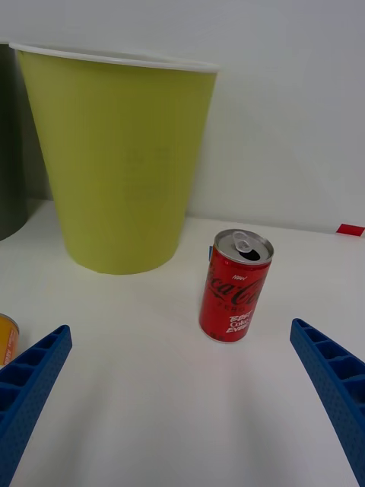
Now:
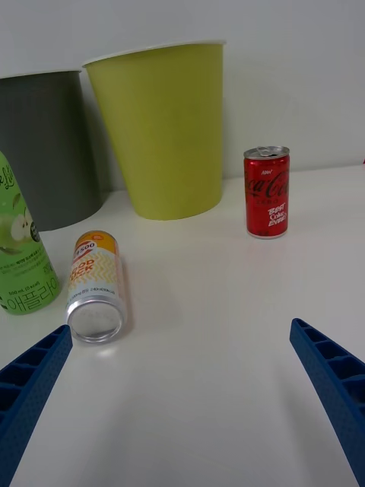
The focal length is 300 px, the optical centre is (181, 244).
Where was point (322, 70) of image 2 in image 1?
[323, 125]
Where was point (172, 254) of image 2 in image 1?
[95, 345]
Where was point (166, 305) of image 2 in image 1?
[63, 463]
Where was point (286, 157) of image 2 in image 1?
[268, 263]
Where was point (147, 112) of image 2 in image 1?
[95, 144]
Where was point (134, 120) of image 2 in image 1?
[75, 148]
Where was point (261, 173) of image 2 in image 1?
[233, 276]
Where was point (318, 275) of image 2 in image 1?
[276, 433]
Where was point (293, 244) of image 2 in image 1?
[250, 361]
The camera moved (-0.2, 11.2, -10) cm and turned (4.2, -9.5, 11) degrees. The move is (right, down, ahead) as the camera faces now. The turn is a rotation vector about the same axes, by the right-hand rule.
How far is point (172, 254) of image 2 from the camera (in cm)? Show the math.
Same point in image 1: (95, 345)
Lens distortion: small
Without the rotation = (95, 345) rotated by (-4.2, 9.5, -11) degrees = (168, 377)
Shift in y = 377 − 254 = 123 px
Pixels from centre = 377 − 244 = 133 px
Depth = (focal length × move down − pixels from centre × move ahead) / shift = (300 × 11.2 − 133 × (-10)) / 123 = (3360 − (-1330)) / 123 = 4690 / 123 = 38.1 cm
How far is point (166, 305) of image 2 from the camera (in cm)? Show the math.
Same point in image 1: (63, 463)
Lens distortion: small
Without the rotation = (63, 463) rotated by (-4.2, 9.5, -11) degrees = (158, 503)
Shift in y = 503 − 305 = 198 px
Pixels from centre = 503 − 244 = 259 px
Depth = (focal length × move down − pixels from centre × move ahead) / shift = (300 × 11.2 − 259 × (-10)) / 198 = (3360 − (-2590)) / 198 = 5950 / 198 = 30.1 cm
